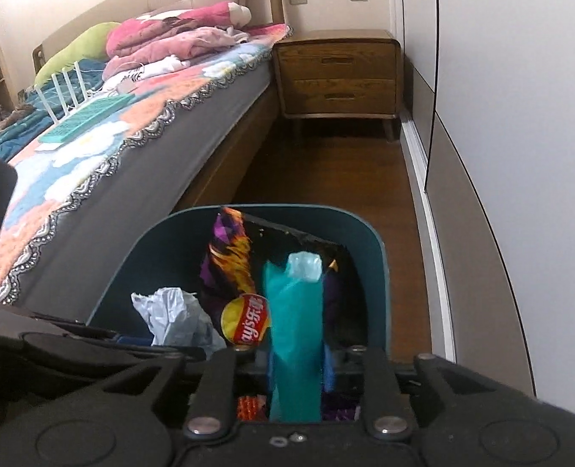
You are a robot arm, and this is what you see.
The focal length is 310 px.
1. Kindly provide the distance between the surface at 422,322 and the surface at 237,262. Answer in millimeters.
556 millimeters.
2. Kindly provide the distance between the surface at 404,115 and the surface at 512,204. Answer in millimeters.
1070 millimeters.
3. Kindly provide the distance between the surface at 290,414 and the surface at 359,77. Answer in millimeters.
1271 millimeters.
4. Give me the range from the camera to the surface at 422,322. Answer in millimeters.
672 millimeters.
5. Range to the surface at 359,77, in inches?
44.8 inches.
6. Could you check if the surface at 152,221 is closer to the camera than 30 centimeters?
No.
